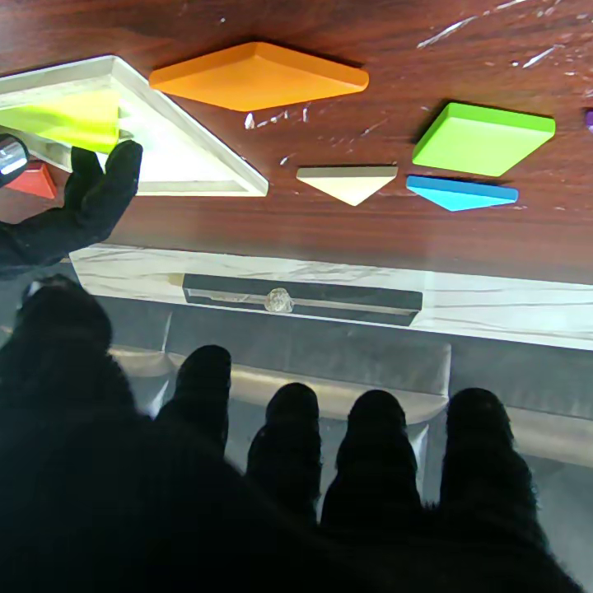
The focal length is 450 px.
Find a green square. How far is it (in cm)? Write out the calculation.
Position in the image: (478, 138)
Opposite edges: (426, 132), (535, 149)
Size in pixels = sqrt((535 - 426)**2 + (149 - 132)**2) = 110 px
Real size ~ 5.0 cm
Distance from the camera = focal length * real size / size in pixels = 450 * 5.0 / 110 = 20.5 cm
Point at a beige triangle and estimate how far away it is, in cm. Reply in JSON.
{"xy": [369, 175], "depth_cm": 27.7}
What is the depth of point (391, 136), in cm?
23.7
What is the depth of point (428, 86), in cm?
18.9
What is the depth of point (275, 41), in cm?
17.9
